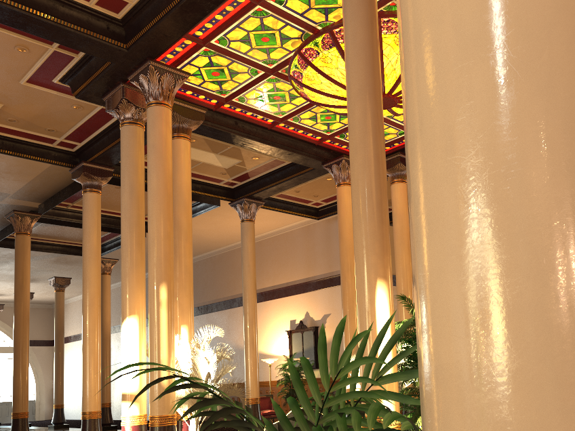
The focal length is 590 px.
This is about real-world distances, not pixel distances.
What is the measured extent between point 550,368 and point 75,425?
26942 mm

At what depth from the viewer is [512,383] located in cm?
62

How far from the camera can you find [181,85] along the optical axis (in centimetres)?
935

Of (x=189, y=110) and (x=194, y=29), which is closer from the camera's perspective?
(x=194, y=29)

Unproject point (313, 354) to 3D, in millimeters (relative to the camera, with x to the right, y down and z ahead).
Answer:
(835, 4185, 17535)

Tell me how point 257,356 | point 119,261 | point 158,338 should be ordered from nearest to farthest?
point 158,338
point 257,356
point 119,261

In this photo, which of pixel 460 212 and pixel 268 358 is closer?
pixel 460 212

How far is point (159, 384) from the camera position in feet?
26.2

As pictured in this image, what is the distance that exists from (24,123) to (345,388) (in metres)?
11.6

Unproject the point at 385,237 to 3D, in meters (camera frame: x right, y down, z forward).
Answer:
(0.92, 0.20, 5.49)

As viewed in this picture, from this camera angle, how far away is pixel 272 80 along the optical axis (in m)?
10.2

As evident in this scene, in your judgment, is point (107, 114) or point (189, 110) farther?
point (107, 114)

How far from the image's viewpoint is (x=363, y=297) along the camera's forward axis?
5.34m

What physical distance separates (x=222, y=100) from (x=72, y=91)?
2.34 meters

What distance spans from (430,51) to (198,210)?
15879mm

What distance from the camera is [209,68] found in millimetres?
9834

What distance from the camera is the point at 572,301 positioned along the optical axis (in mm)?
614

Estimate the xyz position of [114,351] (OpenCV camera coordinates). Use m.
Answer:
(-7.94, 6.33, 27.68)

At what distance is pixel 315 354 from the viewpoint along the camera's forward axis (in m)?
17.4

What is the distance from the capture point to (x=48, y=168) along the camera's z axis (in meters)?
14.1

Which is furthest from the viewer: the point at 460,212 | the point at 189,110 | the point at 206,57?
the point at 189,110

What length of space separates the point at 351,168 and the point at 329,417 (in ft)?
15.3

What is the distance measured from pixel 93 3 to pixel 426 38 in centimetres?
826
